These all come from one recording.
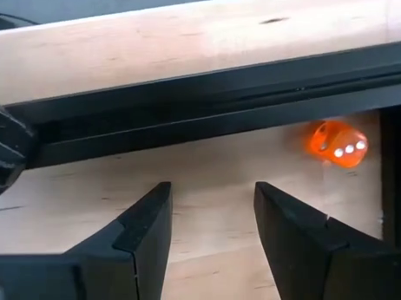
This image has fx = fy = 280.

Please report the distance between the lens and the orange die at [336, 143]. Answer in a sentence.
In camera coordinates, the orange die at [336, 143] has a depth of 10 cm.
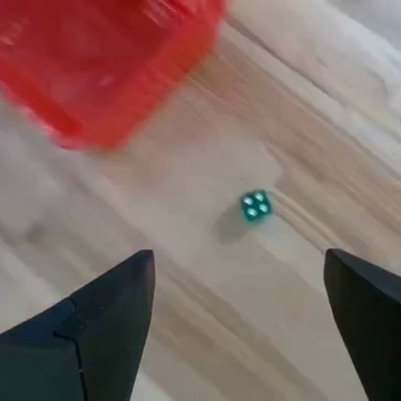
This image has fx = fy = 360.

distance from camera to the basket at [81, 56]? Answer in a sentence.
The depth at the basket at [81, 56] is 21 cm.
